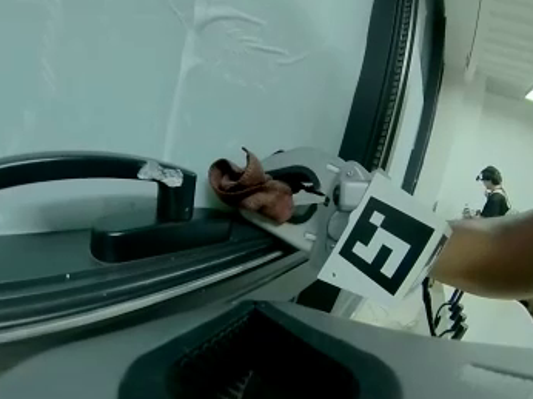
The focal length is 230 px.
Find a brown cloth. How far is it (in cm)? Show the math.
Pixel: (248, 190)
Endpoints: (218, 160), (285, 221)
Apparent size = sqrt((285 - 218)^2 + (221 - 160)^2) = 91 px
True size ≈ 8.8 cm
Distance from the camera = focal length * true size / apparent size = 230 * 8.8 / 91 = 22.2 cm
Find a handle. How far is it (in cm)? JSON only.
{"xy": [67, 165], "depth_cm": 10.1}
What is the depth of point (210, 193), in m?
0.247
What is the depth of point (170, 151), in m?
0.197
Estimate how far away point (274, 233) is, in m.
0.241
